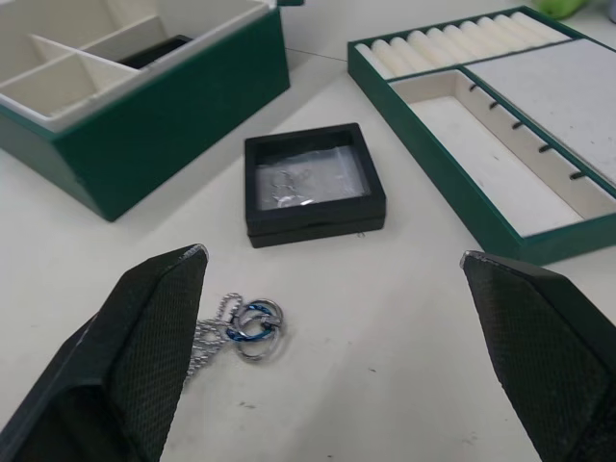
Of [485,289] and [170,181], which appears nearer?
[485,289]

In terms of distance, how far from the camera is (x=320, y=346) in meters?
0.155

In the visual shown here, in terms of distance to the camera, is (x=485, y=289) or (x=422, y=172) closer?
(x=485, y=289)

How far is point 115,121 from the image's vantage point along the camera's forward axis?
7.56 inches

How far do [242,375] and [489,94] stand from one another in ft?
0.690

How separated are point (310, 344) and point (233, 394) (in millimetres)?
36

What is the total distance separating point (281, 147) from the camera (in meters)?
0.221

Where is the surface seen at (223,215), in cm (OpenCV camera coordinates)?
(-4.7, -0.9, 21.4)

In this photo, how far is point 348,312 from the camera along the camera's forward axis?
16.4 centimetres

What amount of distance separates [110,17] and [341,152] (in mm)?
312

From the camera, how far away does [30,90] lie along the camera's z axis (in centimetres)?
27.0

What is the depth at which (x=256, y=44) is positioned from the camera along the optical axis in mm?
248

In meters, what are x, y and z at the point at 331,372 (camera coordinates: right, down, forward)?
(0.010, 0.056, 0.147)

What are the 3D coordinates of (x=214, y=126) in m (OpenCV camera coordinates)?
(-0.061, -0.068, 0.246)

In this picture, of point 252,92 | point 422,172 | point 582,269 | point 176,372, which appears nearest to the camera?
point 176,372

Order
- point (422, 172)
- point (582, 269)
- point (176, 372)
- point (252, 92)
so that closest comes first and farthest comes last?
point (176, 372)
point (582, 269)
point (422, 172)
point (252, 92)

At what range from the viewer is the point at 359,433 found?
132mm

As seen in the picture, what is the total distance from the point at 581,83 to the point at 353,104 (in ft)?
0.467

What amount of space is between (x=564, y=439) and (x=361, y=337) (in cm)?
9.4

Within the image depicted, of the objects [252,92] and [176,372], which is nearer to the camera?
[176,372]

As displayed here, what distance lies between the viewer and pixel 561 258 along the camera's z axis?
16.6cm

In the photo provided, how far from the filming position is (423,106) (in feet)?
0.842

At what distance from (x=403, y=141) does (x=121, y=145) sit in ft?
0.537
